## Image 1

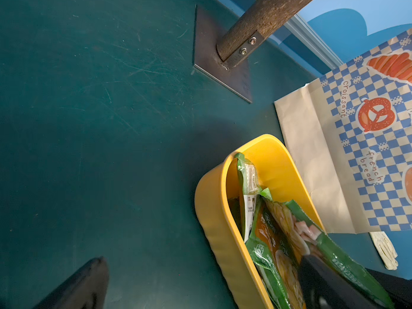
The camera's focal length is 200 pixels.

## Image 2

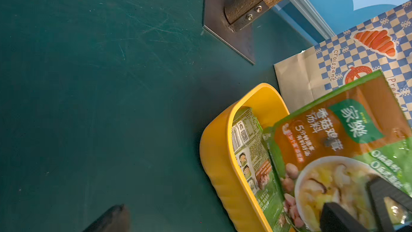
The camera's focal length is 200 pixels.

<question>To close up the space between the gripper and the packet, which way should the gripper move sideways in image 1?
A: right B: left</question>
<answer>A</answer>
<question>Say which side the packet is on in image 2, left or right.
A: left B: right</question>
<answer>B</answer>
